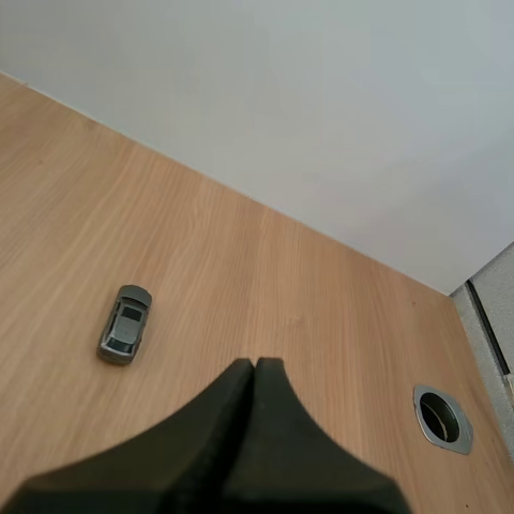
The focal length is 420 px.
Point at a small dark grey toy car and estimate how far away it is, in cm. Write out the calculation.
Position in the image: (122, 336)
Opposite edges: (108, 319), (143, 330)
Apparent size = √((143 − 108)² + (330 − 319)²) = 37 px
Physical size ≈ 2.5 cm
Distance from the camera = focal length × physical size ÷ apparent size = 420 × 2.5 ÷ 37 = 28.4 cm
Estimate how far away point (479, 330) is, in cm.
58.2
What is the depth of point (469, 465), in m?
0.426
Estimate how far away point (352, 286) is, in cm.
52.0
